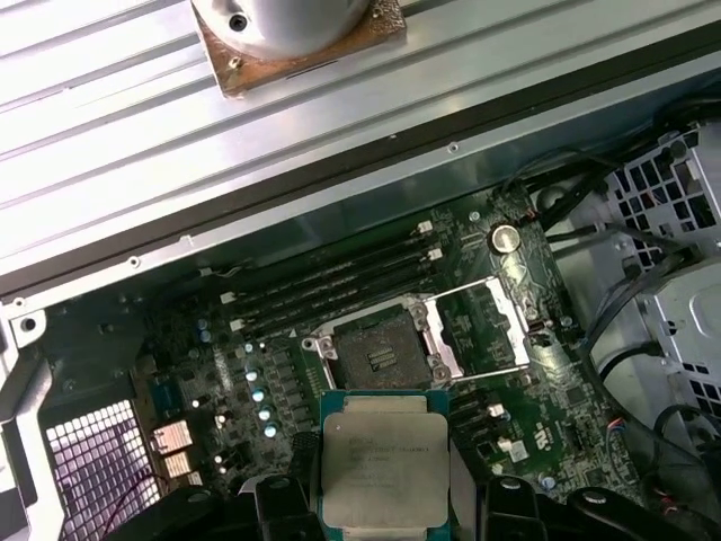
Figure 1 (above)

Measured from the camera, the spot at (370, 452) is 150 mm away.
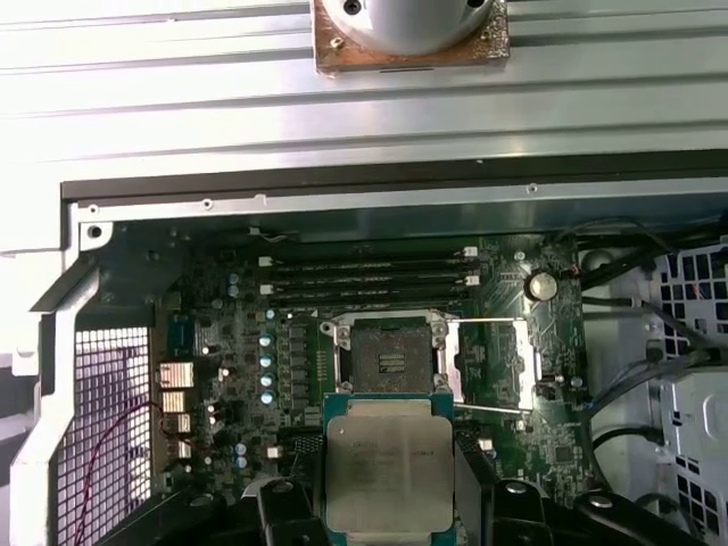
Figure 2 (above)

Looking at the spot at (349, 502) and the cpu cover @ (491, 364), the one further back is the cpu cover @ (491, 364).
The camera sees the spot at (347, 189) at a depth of 190 mm.
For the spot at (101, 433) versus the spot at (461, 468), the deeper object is the spot at (101, 433).
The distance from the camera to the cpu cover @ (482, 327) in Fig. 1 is 323 mm.
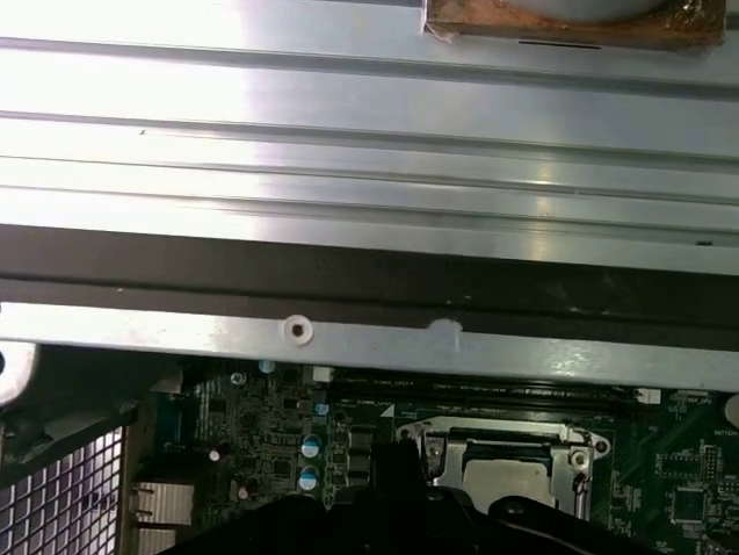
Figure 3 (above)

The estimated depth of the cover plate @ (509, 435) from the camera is 216 mm.
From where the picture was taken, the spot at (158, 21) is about 248 mm away.
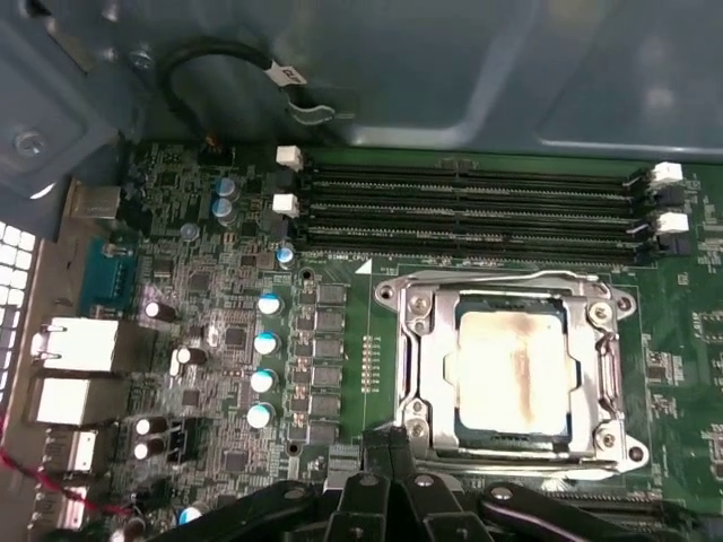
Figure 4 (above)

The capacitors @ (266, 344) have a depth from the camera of 165 mm.
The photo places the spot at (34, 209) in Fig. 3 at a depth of 248 mm.
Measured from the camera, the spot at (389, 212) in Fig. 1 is 303 mm away.
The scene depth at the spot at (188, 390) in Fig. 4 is 170 mm.
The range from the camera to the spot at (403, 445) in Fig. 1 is 150 mm.
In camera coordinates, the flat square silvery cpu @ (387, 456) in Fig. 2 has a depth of 156 mm.
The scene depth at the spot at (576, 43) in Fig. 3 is 249 mm.
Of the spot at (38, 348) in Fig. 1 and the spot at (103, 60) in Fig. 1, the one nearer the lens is the spot at (38, 348) in Fig. 1.
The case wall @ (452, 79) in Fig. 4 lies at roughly 152 mm from the camera.
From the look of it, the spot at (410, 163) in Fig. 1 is 180 mm from the camera.
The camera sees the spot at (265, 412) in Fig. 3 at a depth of 218 mm.
